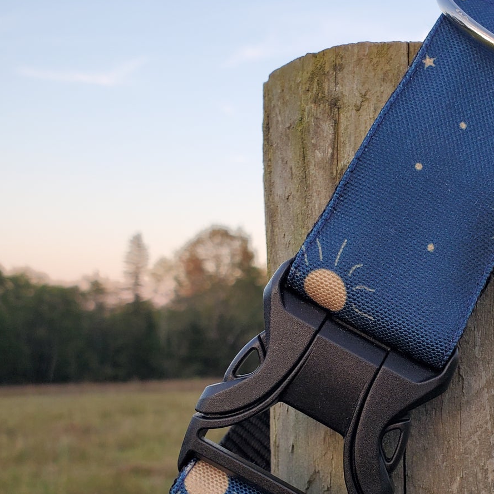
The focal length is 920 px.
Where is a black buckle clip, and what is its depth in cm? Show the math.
Location: (322, 395)
Endpoints: (232, 362), (406, 442)
Apparent span = √((406 − 232)² + (442 − 362)²) = 192 px
Actual span ≈ 4.4 cm
Depth = focal length × actual span / apparent span = 920 × 4.4 / 192 = 21.1 cm
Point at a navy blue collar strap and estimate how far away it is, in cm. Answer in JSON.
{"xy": [352, 338], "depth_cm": 21.7}
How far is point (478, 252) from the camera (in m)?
0.22
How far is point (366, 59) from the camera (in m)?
0.23
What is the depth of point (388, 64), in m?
0.23
